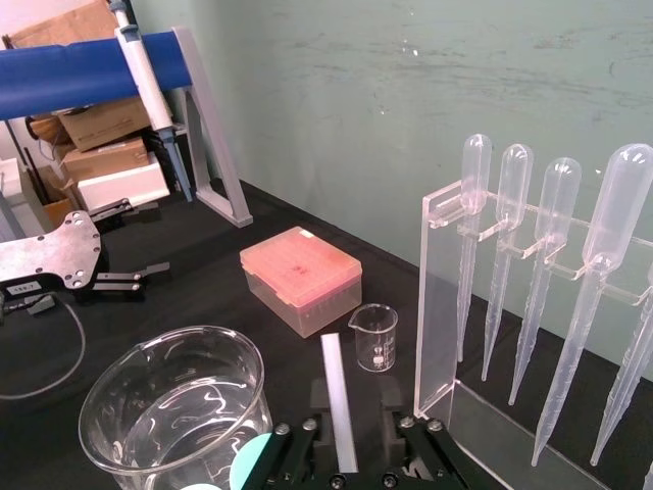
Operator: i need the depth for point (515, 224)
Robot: 19.6 centimeters
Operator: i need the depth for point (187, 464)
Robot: 18.0 centimeters
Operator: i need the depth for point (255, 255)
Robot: 44.5 centimeters
